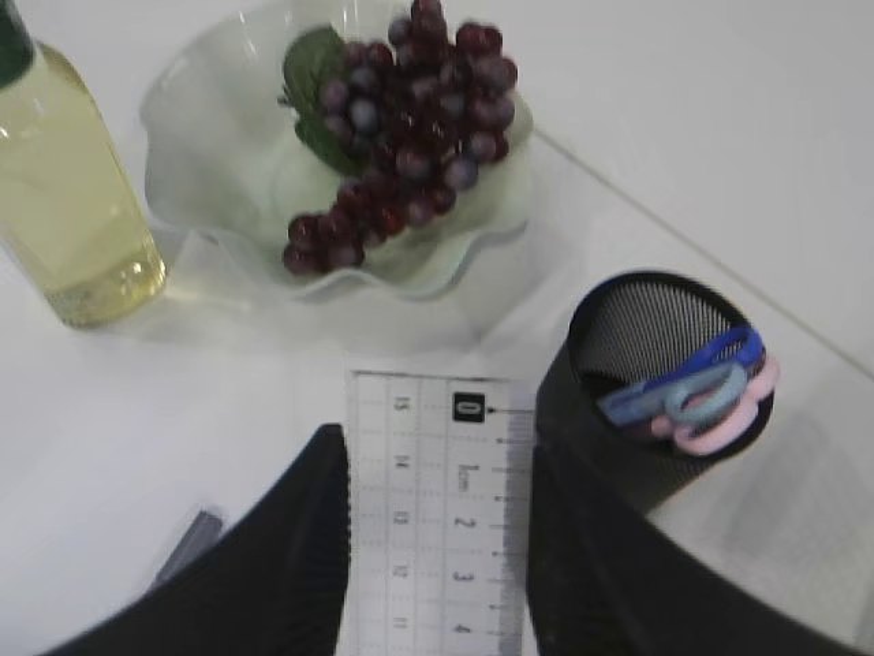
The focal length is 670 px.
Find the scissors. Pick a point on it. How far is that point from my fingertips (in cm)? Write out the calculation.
Where the fingertips would meet: at (433, 442), depth ≈ 12.1 cm
Scissors: at (714, 376), depth ≈ 25.5 cm
Ahead = object depth − fingertip depth = 25.5 − 12.1 = 13.4 cm
Right of the fingertips ≈ 10.5 cm
Down from the fingertips ≈ 0.3 cm
Distance = √(ahead² + right² + down²) = √(13.4² + 10.5² + 0.3²) = 17.0 cm
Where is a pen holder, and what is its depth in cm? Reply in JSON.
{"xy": [642, 321], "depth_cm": 31.1}
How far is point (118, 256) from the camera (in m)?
0.338
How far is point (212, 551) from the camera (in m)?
0.079
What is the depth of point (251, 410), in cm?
34.8
